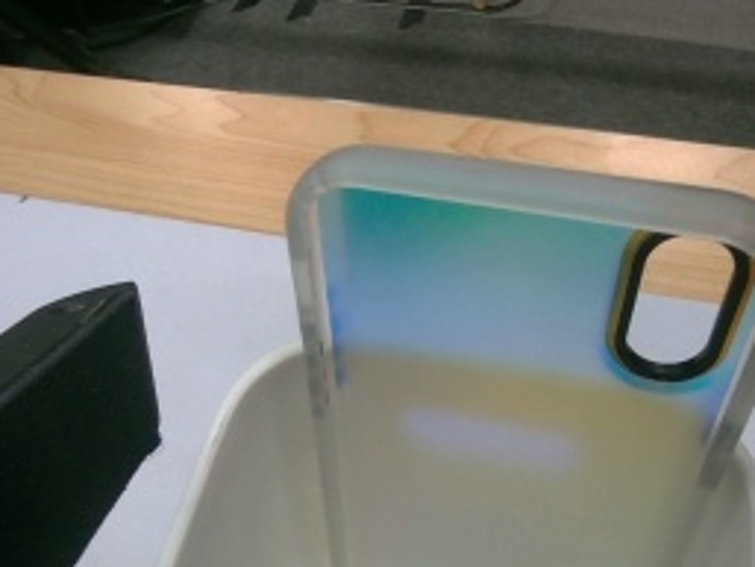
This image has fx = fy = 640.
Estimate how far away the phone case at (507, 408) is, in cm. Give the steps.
True size: about 7.4 cm
Edges: (315, 408), (750, 408)
Size in pixels = 750 - 315 = 435 px
Depth = focal length * true size / size in pixels = 640 * 7.4 / 435 = 10.9 cm
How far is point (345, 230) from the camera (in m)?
0.098
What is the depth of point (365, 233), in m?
0.098
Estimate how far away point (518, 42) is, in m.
1.345
